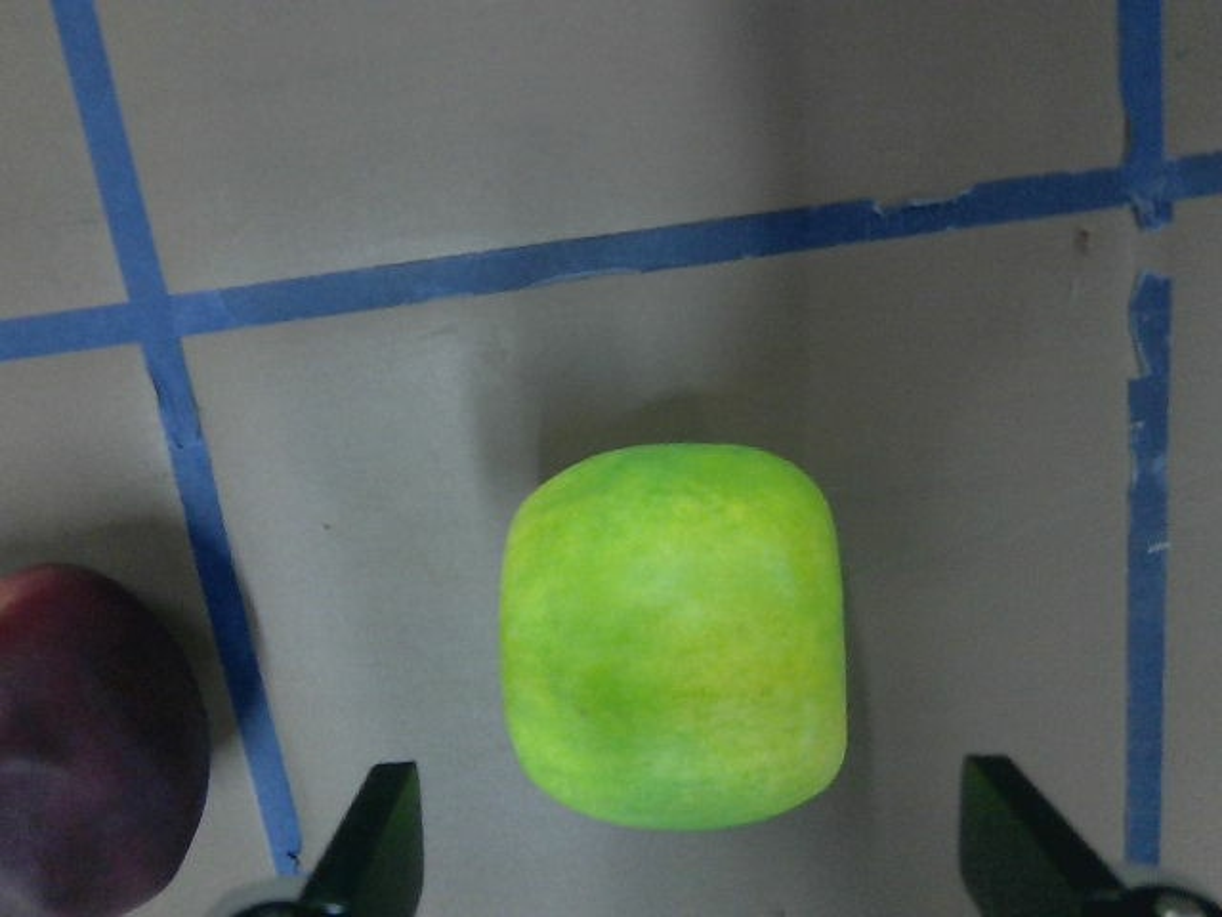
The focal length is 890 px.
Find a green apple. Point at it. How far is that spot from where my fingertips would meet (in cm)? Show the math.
Where the fingertips would meet: pixel (684, 779), depth ~ 16.0 cm
Green apple: pixel (673, 635), depth ~ 15.8 cm
Ahead = object depth - fingertip depth = 15.8 - 16.0 = -0.2 cm
Right of the fingertips ~ -0.2 cm
Down from the fingertips ~ -2.7 cm
Straight-line distance = sqrt(ahead**2 + right**2 + down**2) = sqrt((-0.2)**2 + (-0.2)**2 + (-2.7)**2) = 2.7 cm
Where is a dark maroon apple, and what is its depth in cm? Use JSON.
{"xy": [84, 736], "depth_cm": 18.9}
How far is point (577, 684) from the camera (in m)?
0.16
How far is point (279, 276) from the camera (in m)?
0.21
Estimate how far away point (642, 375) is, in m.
0.22
